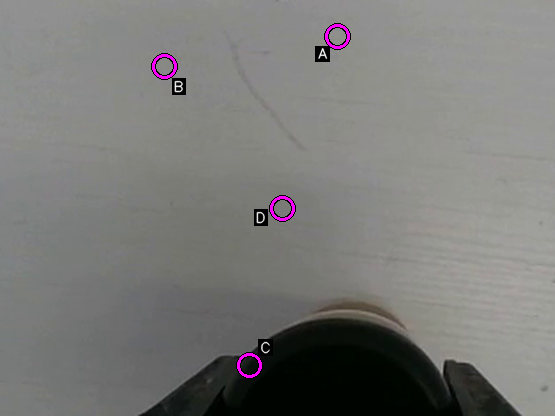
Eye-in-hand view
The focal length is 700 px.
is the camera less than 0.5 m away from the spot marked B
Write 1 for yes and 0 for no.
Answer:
1
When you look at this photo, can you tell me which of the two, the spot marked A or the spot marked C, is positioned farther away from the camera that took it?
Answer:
The spot marked A, by depth.
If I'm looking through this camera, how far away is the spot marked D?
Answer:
Looks like 0.220 m.
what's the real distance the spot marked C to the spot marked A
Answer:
I get 0.138 m.
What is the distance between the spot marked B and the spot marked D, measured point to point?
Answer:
It's about 0.057 m.
